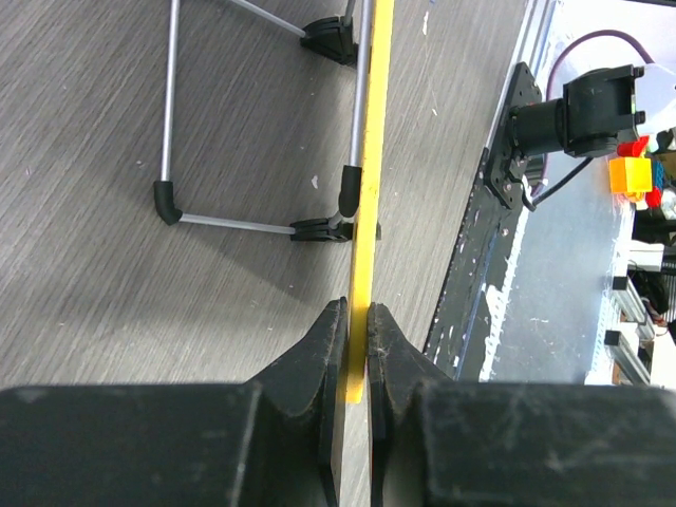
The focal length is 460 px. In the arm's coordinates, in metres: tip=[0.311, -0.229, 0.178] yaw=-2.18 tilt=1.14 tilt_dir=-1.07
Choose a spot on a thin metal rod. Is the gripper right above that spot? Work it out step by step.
Thin metal rod: pixel (300, 32)
Going straight down, the gripper lands at: (159, 302)
Error right in the picture ≈ 0.093 m
Error up in the picture ≈ 0.201 m
Picture right, in the arm's axes = (cos(yaw), sin(yaw)) = (cos(-2.18), sin(-2.18)) = (-0.572, -0.820)
Picture up, in the arm's axes = (-sin(yaw), cos(yaw)) = (0.820, -0.572)
Move = error right * picture right + error up * picture up = 0.093 * (-0.572, -0.820) + 0.201 * (0.820, -0.572) = (0.112, -0.191) m
Target = tip + move = (0.311, -0.229) + (0.112, -0.191) = (0.423, -0.420) m
Length of the move = sqrt(0.112^2 + (-0.191)^2) = 0.221 m
Lined up (within 0.02 m)? 0.221 >= 0.02, so no
